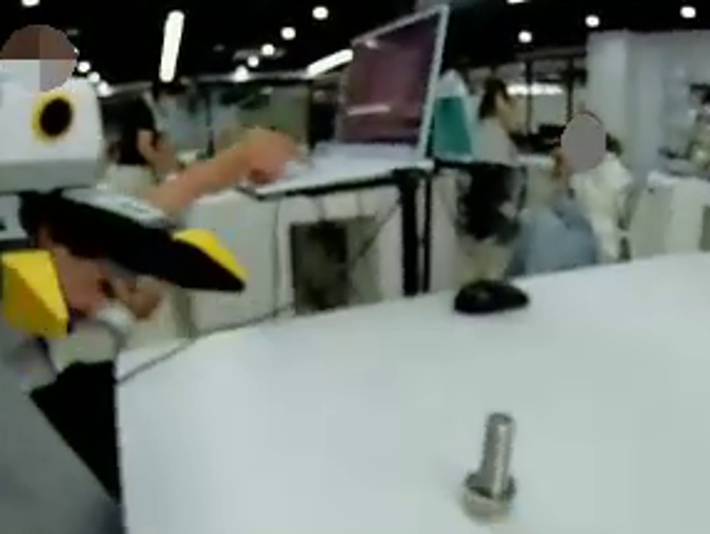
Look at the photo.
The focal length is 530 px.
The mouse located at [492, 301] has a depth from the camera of 0.656 meters.
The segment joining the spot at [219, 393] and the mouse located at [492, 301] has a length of 0.363 meters.
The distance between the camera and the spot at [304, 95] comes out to 4.725 meters.
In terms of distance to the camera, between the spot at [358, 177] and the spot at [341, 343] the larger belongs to the spot at [358, 177].
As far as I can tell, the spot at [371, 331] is 0.609 meters from the camera.
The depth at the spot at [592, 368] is 0.489 meters.
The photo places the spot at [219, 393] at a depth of 0.469 meters.
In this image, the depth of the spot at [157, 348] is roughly 0.577 meters.
